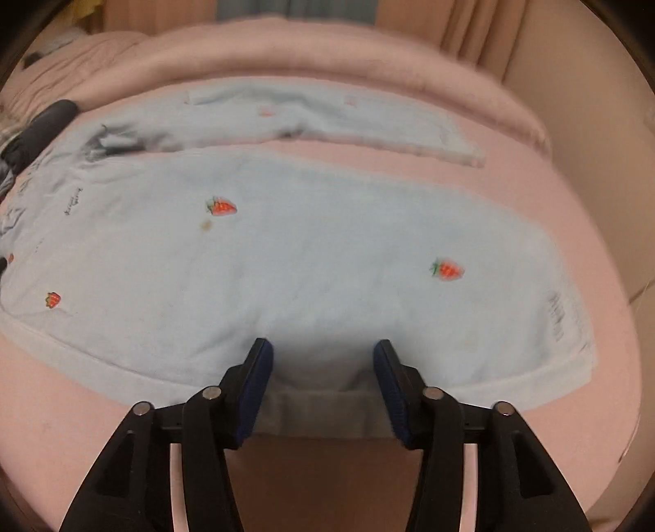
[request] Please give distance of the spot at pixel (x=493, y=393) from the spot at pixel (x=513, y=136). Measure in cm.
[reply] 51.8 cm
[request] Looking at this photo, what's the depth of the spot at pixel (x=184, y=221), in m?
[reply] 0.132 m
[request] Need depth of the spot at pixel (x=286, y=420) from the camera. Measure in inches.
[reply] 3.9 in
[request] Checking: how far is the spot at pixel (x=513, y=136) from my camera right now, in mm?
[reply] 350 mm
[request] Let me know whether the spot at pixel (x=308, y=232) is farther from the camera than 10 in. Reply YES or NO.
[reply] NO
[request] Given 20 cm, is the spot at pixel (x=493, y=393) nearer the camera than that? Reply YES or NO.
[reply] YES
